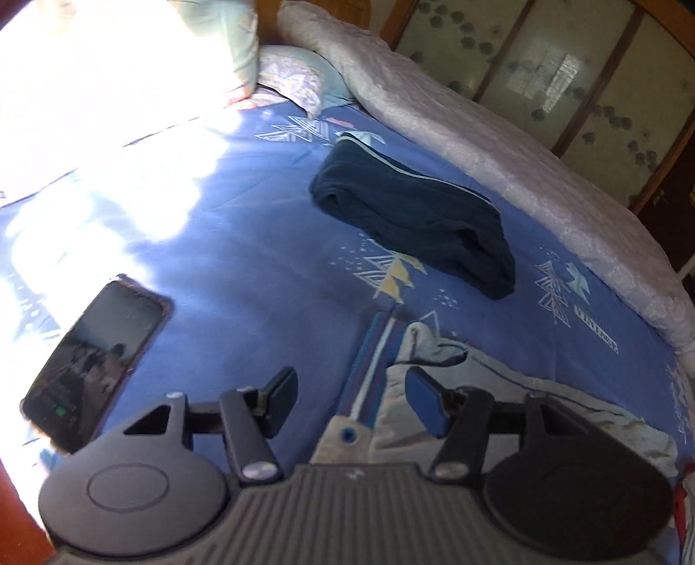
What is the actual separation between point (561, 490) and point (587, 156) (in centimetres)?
230.1

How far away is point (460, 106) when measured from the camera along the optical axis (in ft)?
3.47

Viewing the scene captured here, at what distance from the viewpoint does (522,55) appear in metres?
1.37

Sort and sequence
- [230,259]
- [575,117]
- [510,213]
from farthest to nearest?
[575,117] → [510,213] → [230,259]

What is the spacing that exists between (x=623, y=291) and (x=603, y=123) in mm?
1516

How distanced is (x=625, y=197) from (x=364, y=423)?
2.35m

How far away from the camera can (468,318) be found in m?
0.40

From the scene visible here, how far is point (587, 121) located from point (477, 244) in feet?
6.38

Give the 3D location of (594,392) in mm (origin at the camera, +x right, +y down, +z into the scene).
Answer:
(383, 150, 405)

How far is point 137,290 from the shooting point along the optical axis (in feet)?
0.82

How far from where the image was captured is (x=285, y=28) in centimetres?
75.0

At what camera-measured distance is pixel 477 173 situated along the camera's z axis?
0.73 m

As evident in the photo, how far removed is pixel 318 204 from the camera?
0.40m

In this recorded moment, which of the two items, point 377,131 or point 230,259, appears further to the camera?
point 377,131

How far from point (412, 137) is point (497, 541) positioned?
2.821ft

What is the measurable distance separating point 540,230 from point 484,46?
162.4cm

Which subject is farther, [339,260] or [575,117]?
[575,117]

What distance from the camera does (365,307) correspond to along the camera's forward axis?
344 mm

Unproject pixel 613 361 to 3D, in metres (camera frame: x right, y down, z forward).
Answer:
(0.517, 0.124, 0.492)

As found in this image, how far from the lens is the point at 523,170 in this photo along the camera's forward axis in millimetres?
819

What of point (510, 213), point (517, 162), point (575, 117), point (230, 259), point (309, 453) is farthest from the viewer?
point (575, 117)

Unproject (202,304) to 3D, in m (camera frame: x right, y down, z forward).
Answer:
(-0.141, 0.004, 0.273)

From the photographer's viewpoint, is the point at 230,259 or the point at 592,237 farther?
the point at 592,237
